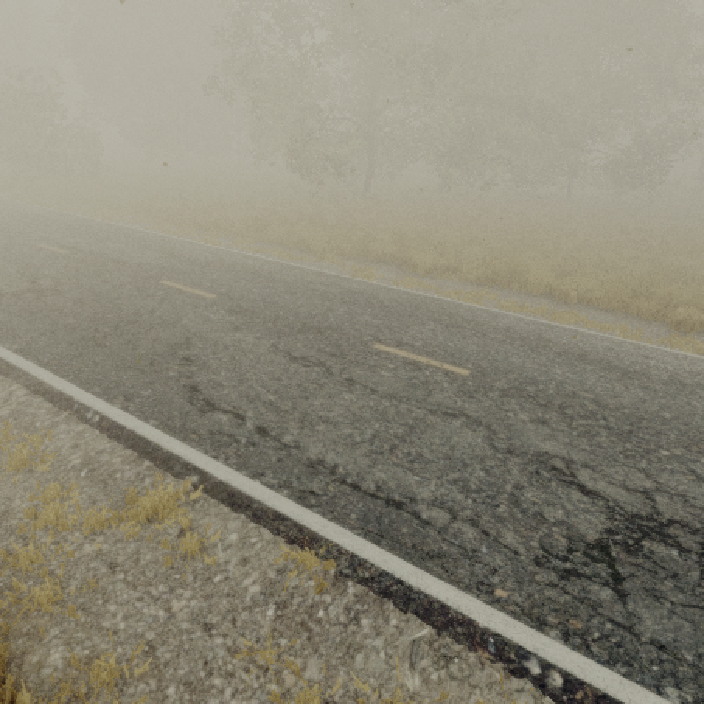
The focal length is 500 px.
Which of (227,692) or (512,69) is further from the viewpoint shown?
(512,69)

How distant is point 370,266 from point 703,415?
26.9ft

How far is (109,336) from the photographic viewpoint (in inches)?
296

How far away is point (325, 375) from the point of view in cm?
697

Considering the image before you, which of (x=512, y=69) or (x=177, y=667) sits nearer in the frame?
(x=177, y=667)

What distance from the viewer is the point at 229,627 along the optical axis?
3814mm

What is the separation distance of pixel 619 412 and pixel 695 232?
18354mm

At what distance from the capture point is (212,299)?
9327 mm

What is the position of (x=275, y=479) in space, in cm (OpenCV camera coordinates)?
(-78, 124, 506)

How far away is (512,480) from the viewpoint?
5.36 m

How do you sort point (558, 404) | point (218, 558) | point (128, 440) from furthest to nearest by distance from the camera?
point (558, 404) > point (128, 440) > point (218, 558)

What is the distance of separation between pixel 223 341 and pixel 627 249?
47.2 feet

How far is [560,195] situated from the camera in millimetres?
32525

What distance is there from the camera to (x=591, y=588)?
4322mm

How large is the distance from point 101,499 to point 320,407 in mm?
2605

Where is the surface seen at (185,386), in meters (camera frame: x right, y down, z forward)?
(-2.19, 0.43, 6.41)

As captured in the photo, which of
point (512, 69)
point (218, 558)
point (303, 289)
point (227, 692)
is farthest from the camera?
point (512, 69)

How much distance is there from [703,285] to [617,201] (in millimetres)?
20604

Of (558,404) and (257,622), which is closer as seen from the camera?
(257,622)

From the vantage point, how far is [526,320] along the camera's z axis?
10.1 metres

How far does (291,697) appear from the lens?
3.46 m

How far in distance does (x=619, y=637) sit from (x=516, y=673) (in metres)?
0.82

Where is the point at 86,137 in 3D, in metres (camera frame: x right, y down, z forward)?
(-15.22, -12.26, 25.96)
